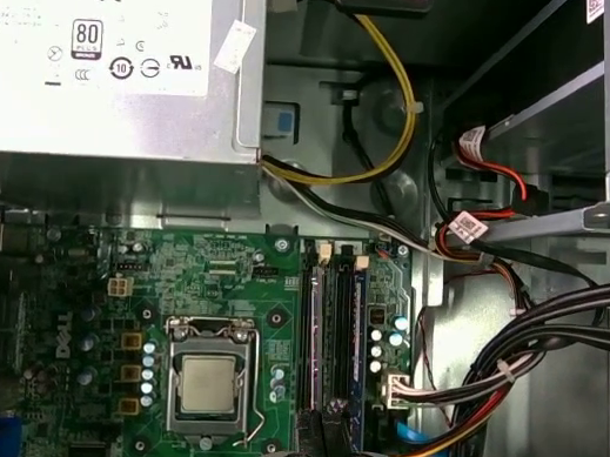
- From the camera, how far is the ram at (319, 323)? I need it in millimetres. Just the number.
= 268
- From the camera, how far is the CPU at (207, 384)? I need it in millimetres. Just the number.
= 259
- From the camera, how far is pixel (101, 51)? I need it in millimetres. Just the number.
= 135
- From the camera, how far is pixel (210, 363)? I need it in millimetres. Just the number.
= 260
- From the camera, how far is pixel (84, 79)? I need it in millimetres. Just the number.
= 134
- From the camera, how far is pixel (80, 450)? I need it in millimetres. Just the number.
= 253
